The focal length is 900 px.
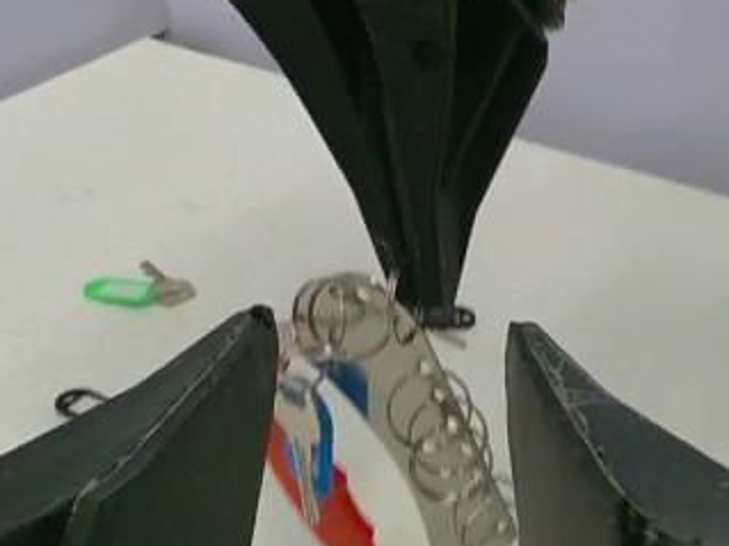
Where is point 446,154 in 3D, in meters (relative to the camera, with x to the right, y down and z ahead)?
(0.021, -0.030, 0.225)

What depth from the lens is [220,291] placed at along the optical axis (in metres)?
0.586

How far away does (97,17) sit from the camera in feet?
2.901

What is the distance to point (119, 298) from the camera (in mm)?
573

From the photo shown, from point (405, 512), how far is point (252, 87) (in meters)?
0.505

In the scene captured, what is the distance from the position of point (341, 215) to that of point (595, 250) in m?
0.185

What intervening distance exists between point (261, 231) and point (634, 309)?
26.2cm

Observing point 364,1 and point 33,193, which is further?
point 33,193

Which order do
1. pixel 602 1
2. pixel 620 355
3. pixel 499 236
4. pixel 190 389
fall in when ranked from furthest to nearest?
pixel 602 1
pixel 499 236
pixel 620 355
pixel 190 389

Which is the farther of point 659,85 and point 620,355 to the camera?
point 659,85

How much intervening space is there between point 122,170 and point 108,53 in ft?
0.857

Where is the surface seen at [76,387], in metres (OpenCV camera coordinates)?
(-0.160, 0.063, 0.512)

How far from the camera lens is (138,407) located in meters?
0.103

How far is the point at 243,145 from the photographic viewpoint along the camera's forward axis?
0.749 metres

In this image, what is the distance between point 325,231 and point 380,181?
0.423m

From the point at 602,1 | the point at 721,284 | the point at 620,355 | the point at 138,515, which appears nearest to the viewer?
the point at 138,515

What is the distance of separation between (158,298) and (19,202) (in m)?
0.167

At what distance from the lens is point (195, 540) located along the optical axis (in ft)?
0.339

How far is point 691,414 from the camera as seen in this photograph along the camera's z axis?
1.649 ft

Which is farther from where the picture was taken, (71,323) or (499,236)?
(499,236)

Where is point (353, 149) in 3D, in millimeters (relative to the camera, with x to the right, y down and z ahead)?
(-3, -30, 219)

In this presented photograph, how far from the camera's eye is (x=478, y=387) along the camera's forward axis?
1.703ft

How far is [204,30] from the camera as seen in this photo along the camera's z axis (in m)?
0.960
